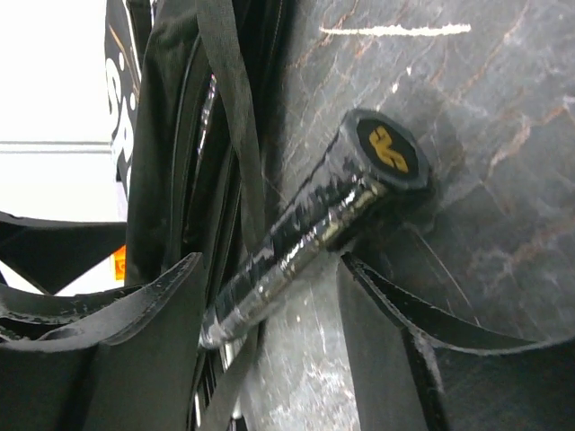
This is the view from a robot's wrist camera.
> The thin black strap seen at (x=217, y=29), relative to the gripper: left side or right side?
The side of the gripper that the thin black strap seen at (x=217, y=29) is on is the left.
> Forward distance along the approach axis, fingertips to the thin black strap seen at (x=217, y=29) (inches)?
The along-axis distance from the fingertips to the thin black strap seen at (x=217, y=29) works out to 3.6 in.
